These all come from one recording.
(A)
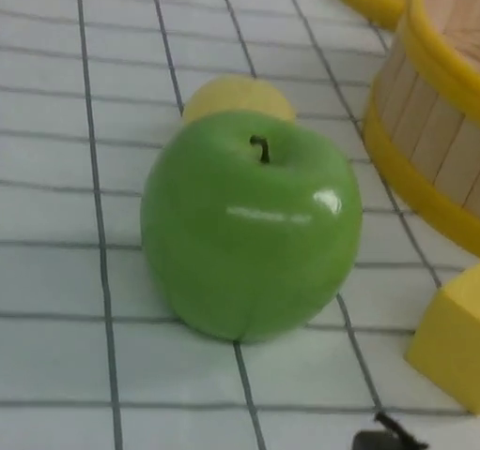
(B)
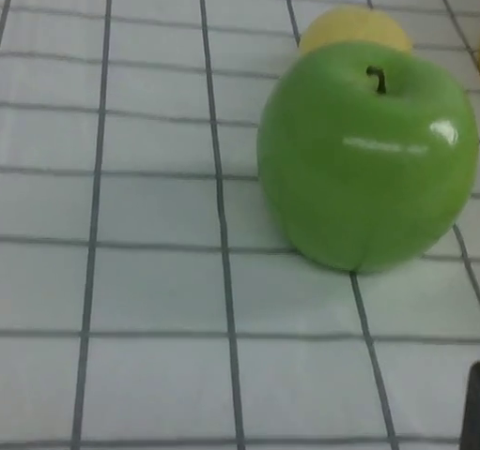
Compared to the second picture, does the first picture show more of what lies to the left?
no
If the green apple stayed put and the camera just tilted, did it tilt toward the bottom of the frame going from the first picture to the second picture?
yes
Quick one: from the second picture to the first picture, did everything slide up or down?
down
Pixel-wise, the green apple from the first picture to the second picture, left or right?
right
